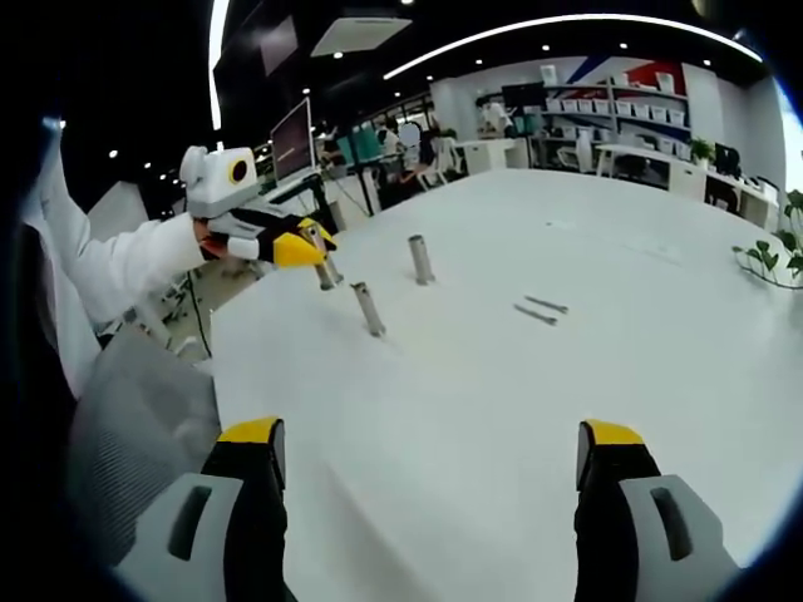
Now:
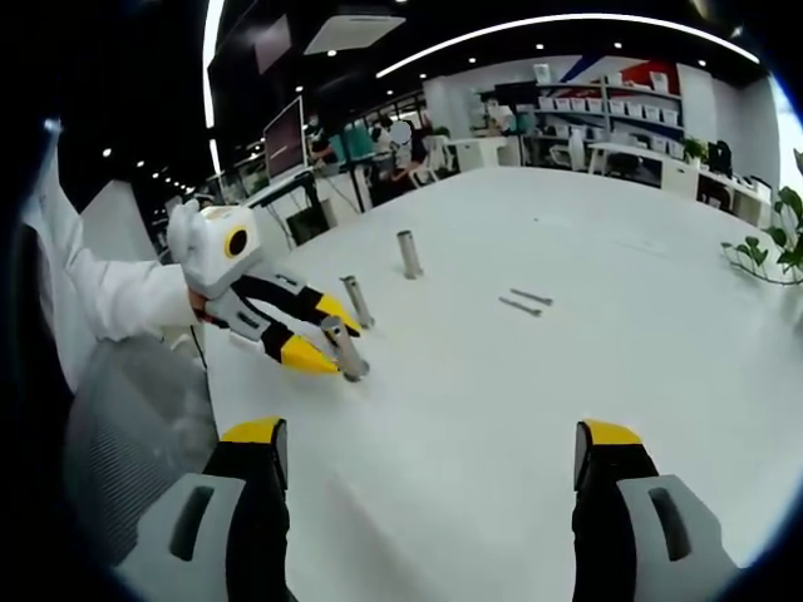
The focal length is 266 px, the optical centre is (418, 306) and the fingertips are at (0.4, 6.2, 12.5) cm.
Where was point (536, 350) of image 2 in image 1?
[550, 359]
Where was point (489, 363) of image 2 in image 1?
[503, 372]
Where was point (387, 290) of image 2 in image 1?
[398, 296]
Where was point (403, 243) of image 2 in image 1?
[414, 249]
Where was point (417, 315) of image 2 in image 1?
[429, 322]
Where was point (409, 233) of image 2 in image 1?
[420, 238]
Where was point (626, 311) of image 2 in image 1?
[639, 318]
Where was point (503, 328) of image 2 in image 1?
[517, 336]
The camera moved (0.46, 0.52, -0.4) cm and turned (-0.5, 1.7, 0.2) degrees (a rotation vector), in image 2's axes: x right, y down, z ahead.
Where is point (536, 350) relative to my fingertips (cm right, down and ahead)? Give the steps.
Same point in image 1: (550, 359)
Lens distortion: small
Corrected for the turn = (550, 359) rotated by (0.5, -1.7, -0.2) degrees = (540, 355)
Disparity in y = 355 − 350 = 5 px, too small to triangulate
Depth by eye ≈ 22.0 cm
Right of the camera ≈ 10.6 cm
Down from the camera ≈ 4.0 cm
Offset = (right, down, depth) − fingertips = (10.6, 4.0, 22.0) − (0.4, 6.2, 12.5) = (10.2, -2.2, 9.5) cm
If I closed now, would that point be between the fingertips? no
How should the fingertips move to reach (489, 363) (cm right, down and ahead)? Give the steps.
Same point in image 1: (503, 372)
Lens distortion: small
Corrected for the turn = (503, 372) rotated by (0.5, -1.7, -0.2) degrees = (494, 369)
Disparity in y = 369 − 363 = 6 px, too small to triangulate
Depth by eye ≈ 22.2 cm
Right of the camera ≈ 6.2 cm
Down from the camera ≈ 4.9 cm
Offset = (right, down, depth) − fingertips = (6.2, 4.9, 22.2) − (0.4, 6.2, 12.5) = (5.8, -1.3, 9.7) cm
If I closed now, would that point be between the fingertips? no
